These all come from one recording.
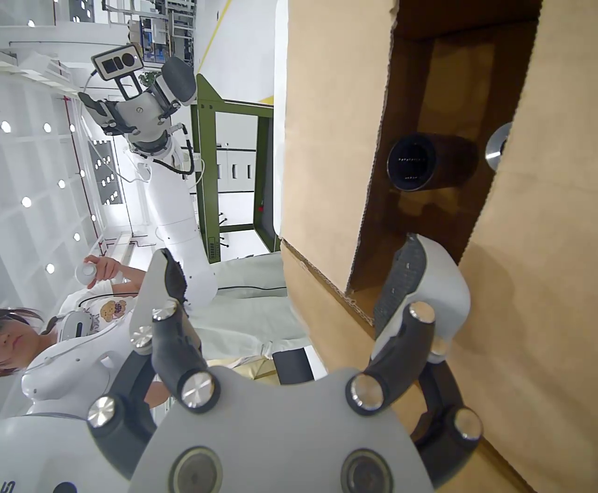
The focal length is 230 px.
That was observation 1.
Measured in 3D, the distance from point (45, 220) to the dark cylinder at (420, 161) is 7.23 meters.
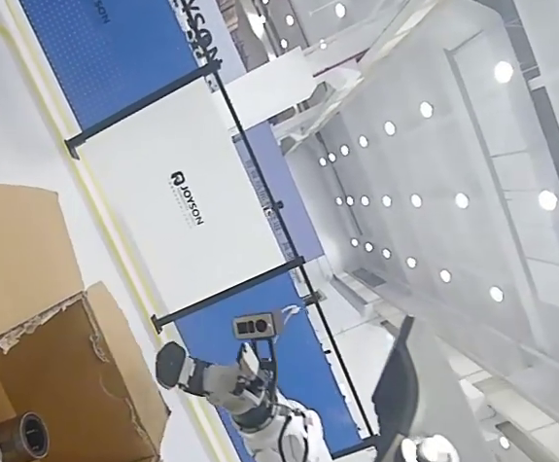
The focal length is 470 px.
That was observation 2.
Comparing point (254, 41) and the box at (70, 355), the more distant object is point (254, 41).
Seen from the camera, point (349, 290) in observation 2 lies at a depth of 7.61 meters.
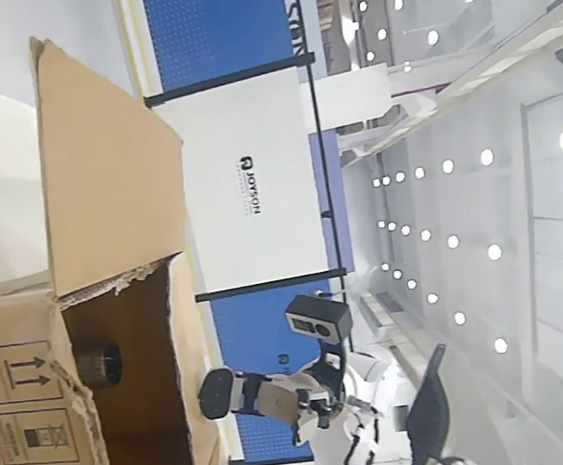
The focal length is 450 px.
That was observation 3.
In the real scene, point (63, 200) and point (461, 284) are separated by 7.75 meters, point to point.
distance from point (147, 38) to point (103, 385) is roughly 3.17 meters
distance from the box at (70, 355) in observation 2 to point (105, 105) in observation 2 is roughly 2.86 meters
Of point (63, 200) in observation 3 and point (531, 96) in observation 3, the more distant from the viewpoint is point (531, 96) in observation 3.
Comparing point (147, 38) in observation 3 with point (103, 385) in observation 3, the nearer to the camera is point (103, 385) in observation 3.
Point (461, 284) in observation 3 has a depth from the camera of 7.34 meters.
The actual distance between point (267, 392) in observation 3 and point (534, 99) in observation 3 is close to 6.31 meters.
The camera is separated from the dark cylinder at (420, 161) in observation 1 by 0.20 meters.
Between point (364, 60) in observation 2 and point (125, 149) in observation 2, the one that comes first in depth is point (125, 149) in observation 2.
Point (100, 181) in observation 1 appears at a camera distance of 5.84 meters.
